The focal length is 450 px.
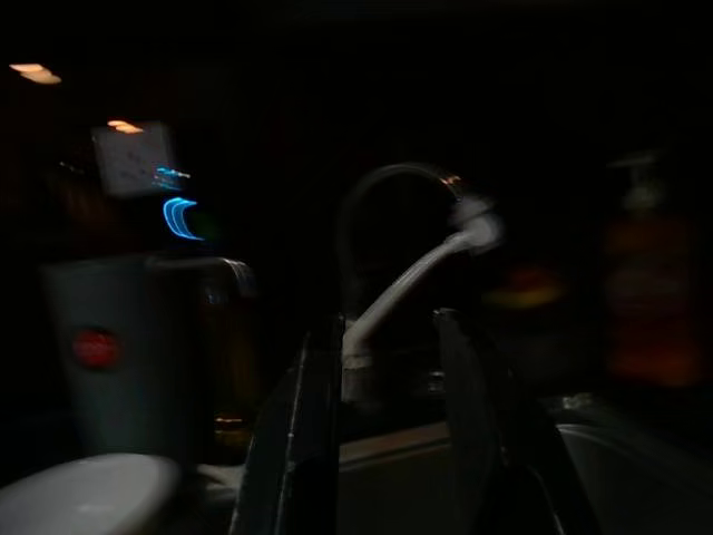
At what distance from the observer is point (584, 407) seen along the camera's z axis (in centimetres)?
56.0

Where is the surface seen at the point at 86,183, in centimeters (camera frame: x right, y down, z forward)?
(-34.9, -9.9, 57.3)

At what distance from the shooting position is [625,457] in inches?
18.64

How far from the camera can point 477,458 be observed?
0.07 meters

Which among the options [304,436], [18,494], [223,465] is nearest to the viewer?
[304,436]

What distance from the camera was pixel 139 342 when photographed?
46.0 centimetres

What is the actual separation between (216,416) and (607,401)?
1.580 ft

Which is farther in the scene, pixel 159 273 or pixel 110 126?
pixel 110 126

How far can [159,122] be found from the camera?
22.81 inches

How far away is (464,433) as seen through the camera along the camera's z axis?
79mm

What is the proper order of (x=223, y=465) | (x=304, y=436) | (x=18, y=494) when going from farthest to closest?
(x=223, y=465) > (x=18, y=494) > (x=304, y=436)

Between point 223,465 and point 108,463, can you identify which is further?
point 223,465

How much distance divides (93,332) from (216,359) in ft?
0.46

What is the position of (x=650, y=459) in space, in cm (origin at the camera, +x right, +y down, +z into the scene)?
(29.5, 20.2, 45.6)

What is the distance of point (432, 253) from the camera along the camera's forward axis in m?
0.49

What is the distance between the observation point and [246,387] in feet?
1.82

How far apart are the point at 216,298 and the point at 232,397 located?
12.5cm

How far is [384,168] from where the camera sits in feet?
1.76

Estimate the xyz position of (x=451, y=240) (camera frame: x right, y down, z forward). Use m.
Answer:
(0.101, -0.023, 0.492)

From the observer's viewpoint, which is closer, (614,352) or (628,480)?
(628,480)

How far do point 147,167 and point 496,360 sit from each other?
59.8 cm

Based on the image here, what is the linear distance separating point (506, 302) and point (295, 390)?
57.2 centimetres
